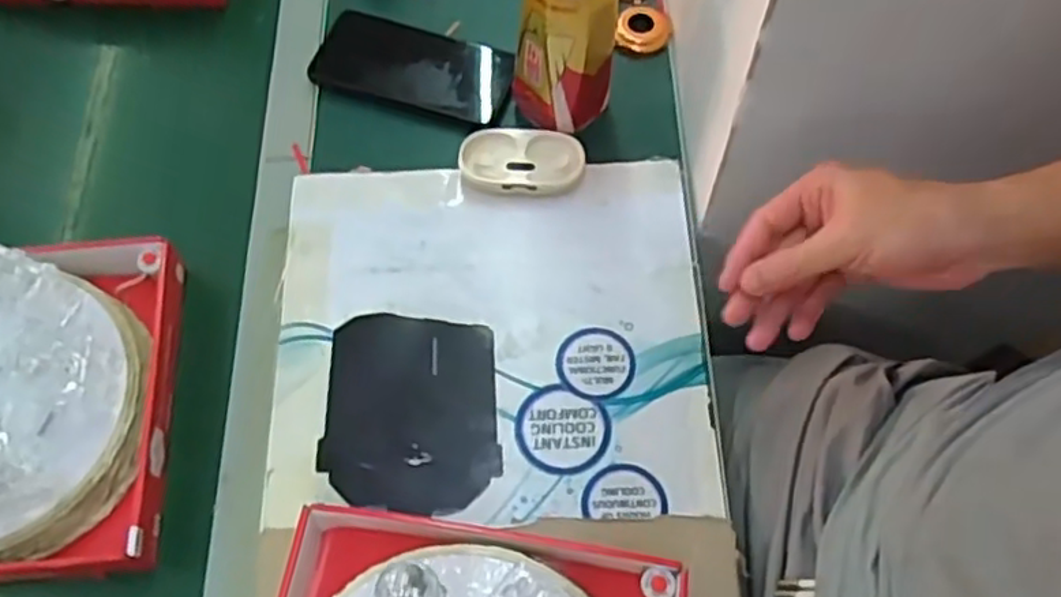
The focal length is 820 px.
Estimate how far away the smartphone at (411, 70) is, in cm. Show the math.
Opposite edges: (319, 45), (510, 95)
True size across the view ~ 16.0 cm
Size in the image = sqrt((510 - 319)**2 + (95 - 45)**2) = 197 px
Depth = focal length * true size / size in the image = 820 * 16.0 / 197 = 66.6 cm
